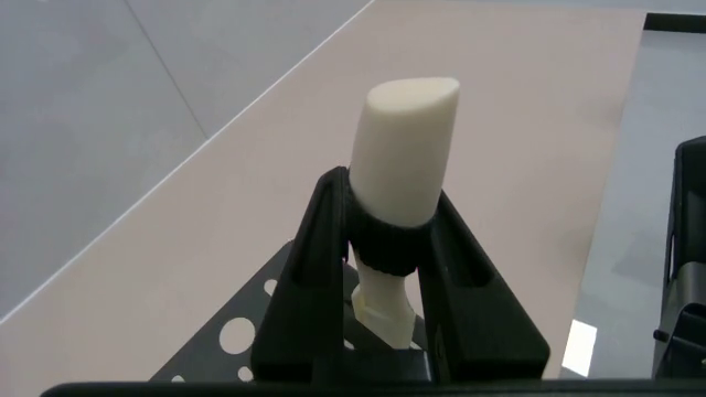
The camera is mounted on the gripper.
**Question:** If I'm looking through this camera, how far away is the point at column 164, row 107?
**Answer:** approx. 53.6 centimetres

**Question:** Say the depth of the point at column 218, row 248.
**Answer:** approx. 46.9 centimetres

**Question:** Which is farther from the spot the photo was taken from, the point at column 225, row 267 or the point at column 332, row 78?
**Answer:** the point at column 332, row 78

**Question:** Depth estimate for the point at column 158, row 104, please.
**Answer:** approx. 52.6 centimetres

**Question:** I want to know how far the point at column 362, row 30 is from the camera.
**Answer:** approx. 82.3 centimetres

